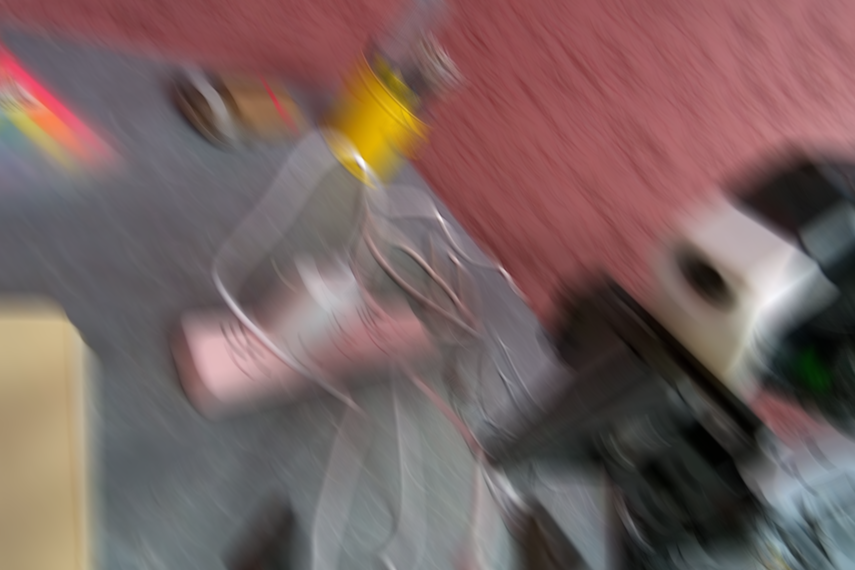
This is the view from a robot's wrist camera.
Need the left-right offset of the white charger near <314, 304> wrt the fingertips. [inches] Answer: Left: 2.3 in.
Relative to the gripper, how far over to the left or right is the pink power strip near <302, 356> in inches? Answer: Left: 3.0 in.
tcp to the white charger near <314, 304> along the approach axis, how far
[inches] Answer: 6.3 in.
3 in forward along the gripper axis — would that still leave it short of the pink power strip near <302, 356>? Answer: Yes.
